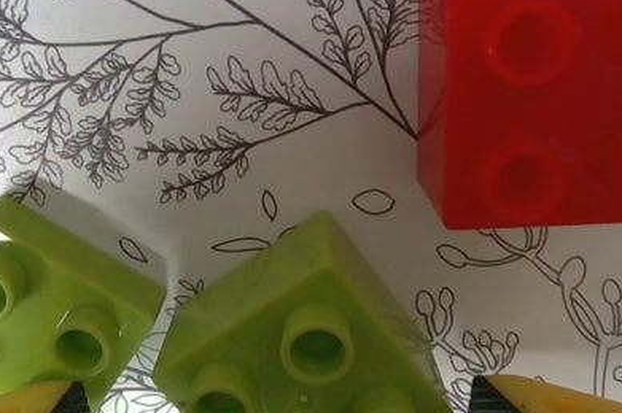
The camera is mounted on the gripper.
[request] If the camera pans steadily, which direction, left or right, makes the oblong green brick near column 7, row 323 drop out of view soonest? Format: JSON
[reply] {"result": "right"}
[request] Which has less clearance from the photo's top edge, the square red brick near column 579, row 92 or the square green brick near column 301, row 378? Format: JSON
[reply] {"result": "the square red brick"}
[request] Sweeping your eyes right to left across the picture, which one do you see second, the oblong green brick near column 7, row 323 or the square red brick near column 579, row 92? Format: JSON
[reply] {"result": "the oblong green brick"}
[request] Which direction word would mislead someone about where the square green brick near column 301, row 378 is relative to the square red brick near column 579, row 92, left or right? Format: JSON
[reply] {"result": "right"}
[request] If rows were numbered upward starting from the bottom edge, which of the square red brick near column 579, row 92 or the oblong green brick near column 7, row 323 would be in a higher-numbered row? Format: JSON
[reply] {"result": "the square red brick"}
